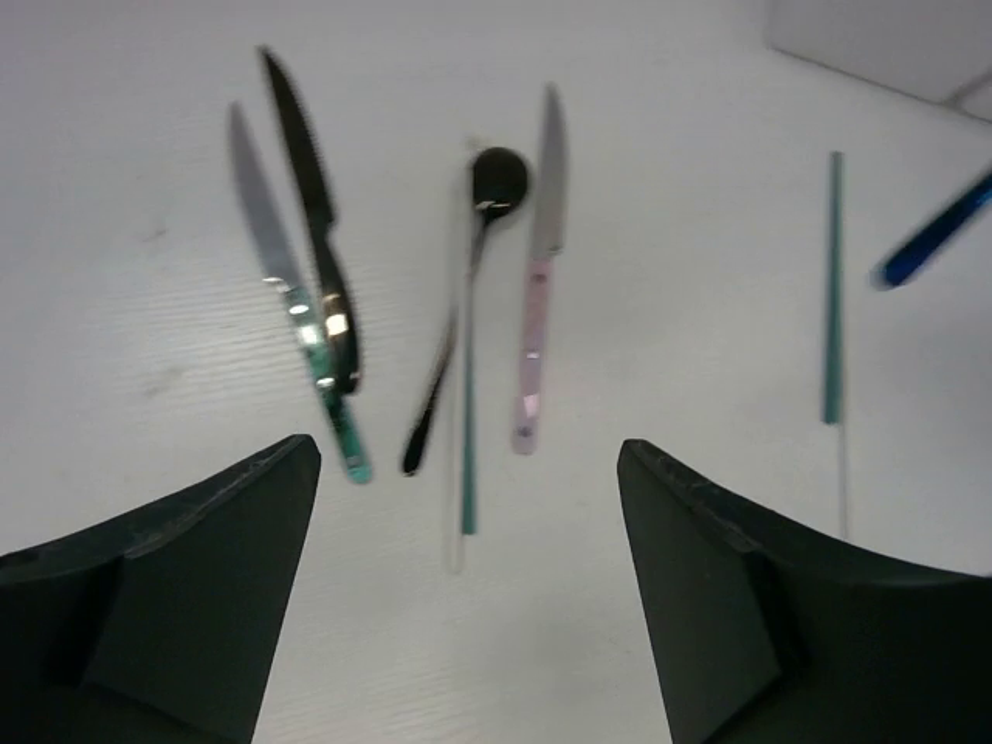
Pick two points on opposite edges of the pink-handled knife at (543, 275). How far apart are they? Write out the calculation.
True size ~ 22.1 cm
Opposite edges: (525, 454), (561, 104)
Size in pixels = sqrt((561 - 525)**2 + (454 - 104)**2) = 352 px
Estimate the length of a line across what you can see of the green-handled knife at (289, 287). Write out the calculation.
True size ~ 21.4 cm
Opposite edges: (229, 136), (366, 482)
Size in pixels = sqrt((366 - 229)**2 + (482 - 136)**2) = 372 px
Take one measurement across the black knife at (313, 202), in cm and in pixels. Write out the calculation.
True size ~ 19.7 cm
Opposite edges: (284, 70), (355, 391)
Size in pixels = sqrt((355 - 284)**2 + (391 - 70)**2) = 329 px
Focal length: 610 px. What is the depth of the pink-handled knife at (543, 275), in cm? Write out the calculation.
Distance from the camera = focal length * true size / size in pixels = 610 * 22.1 / 352 = 38.3 cm
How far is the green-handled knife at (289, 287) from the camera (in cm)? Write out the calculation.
Distance from the camera = focal length * true size / size in pixels = 610 * 21.4 / 372 = 35.1 cm
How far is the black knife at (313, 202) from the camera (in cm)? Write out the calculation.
Distance from the camera = focal length * true size / size in pixels = 610 * 19.7 / 329 = 36.5 cm
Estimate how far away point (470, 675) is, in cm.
33.1
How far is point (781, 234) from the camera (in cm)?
39.5
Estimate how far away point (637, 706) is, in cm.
34.3
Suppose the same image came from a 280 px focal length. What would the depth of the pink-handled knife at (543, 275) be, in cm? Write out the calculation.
Distance from the camera = focal length * true size / size in pixels = 280 * 22.1 / 352 = 17.6 cm
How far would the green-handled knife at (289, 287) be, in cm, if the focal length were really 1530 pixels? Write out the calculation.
Distance from the camera = focal length * true size / size in pixels = 1530 * 21.4 / 372 = 88.0 cm
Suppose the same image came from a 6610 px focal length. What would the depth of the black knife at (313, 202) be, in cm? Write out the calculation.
Distance from the camera = focal length * true size / size in pixels = 6610 * 19.7 / 329 = 395.8 cm
